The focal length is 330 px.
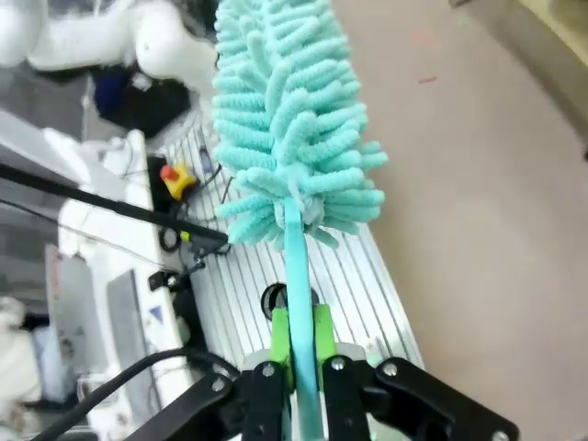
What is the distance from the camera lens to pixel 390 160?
0.522 metres

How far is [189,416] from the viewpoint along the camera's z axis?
0.085m

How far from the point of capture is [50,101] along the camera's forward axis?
2.512 m

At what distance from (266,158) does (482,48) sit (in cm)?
56.5

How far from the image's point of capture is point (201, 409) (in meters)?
0.086

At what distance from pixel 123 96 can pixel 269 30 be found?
80.69 inches

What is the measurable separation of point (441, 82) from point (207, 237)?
1.715 ft

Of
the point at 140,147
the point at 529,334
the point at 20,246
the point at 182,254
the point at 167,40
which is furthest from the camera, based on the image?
the point at 20,246

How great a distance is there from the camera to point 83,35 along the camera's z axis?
47.0 cm

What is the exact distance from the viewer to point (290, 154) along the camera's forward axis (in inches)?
5.56

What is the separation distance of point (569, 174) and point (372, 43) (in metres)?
0.441

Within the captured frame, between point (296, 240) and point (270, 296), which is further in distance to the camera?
point (270, 296)

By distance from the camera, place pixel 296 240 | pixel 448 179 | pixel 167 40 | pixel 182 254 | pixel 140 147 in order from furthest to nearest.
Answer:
pixel 140 147 → pixel 182 254 → pixel 167 40 → pixel 448 179 → pixel 296 240

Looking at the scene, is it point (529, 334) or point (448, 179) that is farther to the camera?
point (448, 179)

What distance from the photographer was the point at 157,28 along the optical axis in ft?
1.741

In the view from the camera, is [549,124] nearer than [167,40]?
Yes

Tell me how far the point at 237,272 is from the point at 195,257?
4.43 inches

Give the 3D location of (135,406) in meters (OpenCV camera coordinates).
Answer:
(-0.416, 0.468, 0.706)

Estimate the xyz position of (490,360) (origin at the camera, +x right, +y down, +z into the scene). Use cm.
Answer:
(27.8, 19.0, 38.8)

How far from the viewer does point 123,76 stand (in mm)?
1800

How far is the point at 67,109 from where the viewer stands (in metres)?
2.702

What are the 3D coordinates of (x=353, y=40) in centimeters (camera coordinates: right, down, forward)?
(12.1, -38.7, 60.7)

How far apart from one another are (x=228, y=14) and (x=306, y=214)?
5.06 inches
